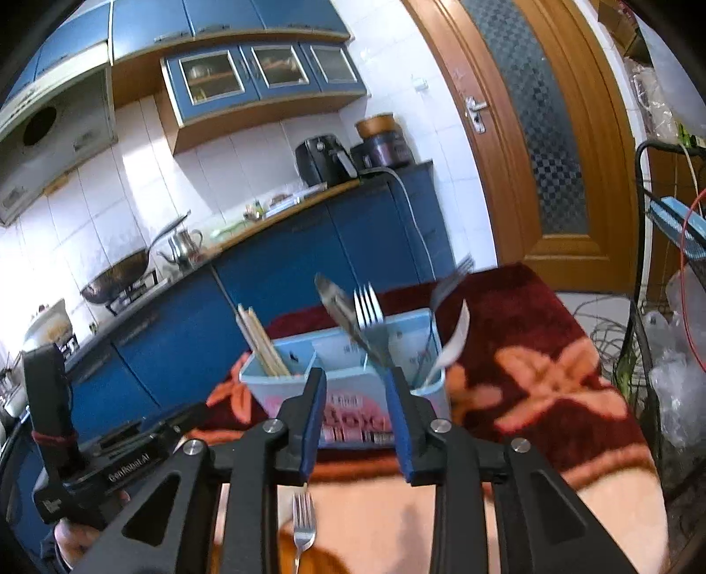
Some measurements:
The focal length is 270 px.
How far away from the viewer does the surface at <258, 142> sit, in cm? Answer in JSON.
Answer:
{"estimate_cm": 117.8}
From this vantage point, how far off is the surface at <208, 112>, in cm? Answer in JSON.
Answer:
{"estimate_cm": 73.7}
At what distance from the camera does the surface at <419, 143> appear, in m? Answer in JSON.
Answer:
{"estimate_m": 1.285}
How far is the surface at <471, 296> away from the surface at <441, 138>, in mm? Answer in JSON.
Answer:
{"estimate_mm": 1202}
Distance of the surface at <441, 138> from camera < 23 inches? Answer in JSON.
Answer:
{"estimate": false}
